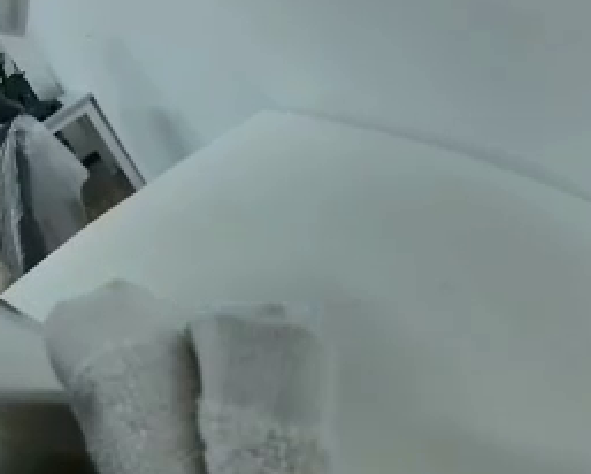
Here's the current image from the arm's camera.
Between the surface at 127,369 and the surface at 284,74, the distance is 47 cm.
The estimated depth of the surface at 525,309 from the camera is 21 cm.
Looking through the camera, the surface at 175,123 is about 91 cm away.
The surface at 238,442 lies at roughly 7 cm from the camera.
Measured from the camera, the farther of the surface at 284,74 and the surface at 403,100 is the surface at 284,74.
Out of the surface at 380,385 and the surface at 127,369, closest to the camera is the surface at 127,369.
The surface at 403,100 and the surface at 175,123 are 72 cm apart.
